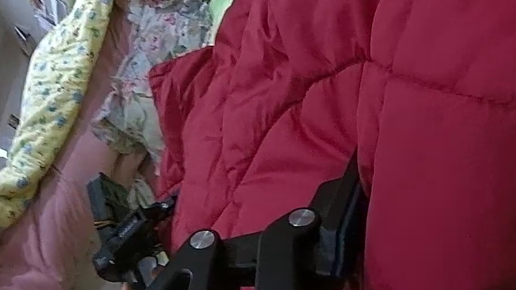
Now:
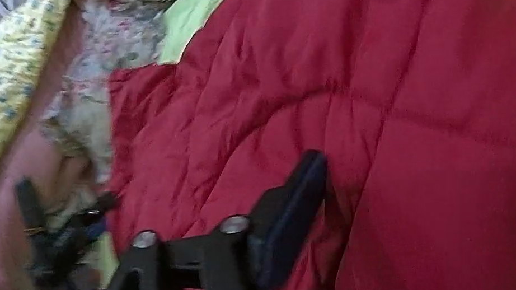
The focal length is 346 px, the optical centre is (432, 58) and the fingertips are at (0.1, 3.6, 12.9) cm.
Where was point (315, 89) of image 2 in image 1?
[347, 60]
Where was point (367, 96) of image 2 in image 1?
[376, 58]
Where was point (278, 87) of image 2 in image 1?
[308, 59]
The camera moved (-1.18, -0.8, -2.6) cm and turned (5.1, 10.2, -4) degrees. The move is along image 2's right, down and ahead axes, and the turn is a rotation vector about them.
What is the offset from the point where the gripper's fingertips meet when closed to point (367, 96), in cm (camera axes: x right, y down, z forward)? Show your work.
In image 1: (376, 58)
Lens distortion: small
With the camera's turn undone = (376, 58) rotated by (-5.1, -10.2, 4) degrees = (309, 83)
Shift in x = 309 - 367 = -58 px
Pixels from centre = 309 - 432 = -123 px
Depth = (focal length × move right - pixels from centre × move ahead) / shift = (346 × (-1.18) - (-123) × (-2.6)) / (-58) = (-408.28 - 319.8) / (-58) = -728.08 / (-58) = 12.6 cm
Right of the camera = (x - centre x) × depth / focal length = (367 - 432) × 12.6 / 346 = -2.4 cm
Down from the camera = (y - centre y) × depth / focal length = (96 - 58) × 12.6 / 346 = 1.4 cm
From the fingertips = (right, down, depth) - fingertips = (-2.4, 1.4, 12.6) - (0.1, 3.6, 12.9) = (-2.5, -2.2, -0.3) cm
Between the fingers? no
